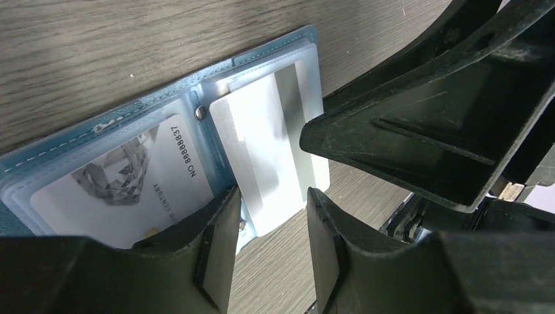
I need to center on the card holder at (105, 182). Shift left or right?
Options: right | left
left
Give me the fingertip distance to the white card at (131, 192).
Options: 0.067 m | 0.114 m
0.067 m
